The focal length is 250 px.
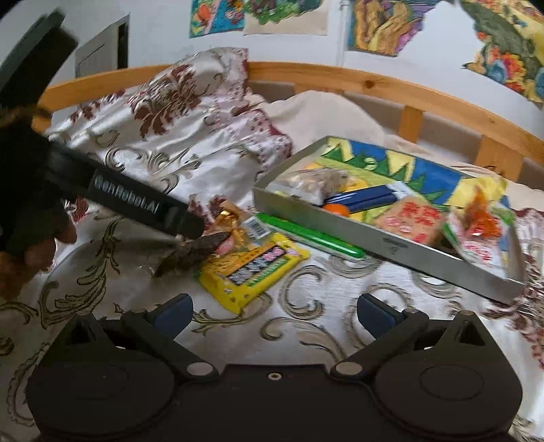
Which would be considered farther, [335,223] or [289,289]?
[335,223]

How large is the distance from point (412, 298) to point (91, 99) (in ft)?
2.059

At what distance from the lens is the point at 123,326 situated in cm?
7.5

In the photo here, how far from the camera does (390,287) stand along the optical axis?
0.756 ft

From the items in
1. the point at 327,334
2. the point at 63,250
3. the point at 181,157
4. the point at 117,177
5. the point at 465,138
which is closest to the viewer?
the point at 117,177

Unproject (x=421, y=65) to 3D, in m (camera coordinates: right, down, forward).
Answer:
(0.332, -0.386, 0.412)

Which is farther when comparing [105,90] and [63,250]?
[105,90]

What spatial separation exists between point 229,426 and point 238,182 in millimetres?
336

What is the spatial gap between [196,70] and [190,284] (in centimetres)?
39.6

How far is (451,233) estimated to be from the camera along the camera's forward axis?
22.2cm

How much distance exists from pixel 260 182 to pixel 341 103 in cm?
28.8

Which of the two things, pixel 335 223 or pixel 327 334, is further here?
pixel 335 223

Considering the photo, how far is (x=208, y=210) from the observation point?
0.305 m

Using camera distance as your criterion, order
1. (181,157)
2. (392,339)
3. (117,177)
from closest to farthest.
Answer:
(392,339) → (117,177) → (181,157)

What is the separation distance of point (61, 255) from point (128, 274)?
0.095 metres

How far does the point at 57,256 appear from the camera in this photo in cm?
20.1

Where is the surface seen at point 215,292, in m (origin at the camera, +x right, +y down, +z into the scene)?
(-0.052, 0.050, 0.212)

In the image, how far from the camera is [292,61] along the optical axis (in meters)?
0.561

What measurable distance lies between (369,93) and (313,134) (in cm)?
17.0

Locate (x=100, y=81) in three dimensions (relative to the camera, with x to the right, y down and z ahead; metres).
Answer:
(-0.360, -0.315, 0.359)

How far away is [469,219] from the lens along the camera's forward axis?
9.83 inches

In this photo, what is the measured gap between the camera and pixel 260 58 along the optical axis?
1.954ft

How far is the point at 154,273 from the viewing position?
217 mm
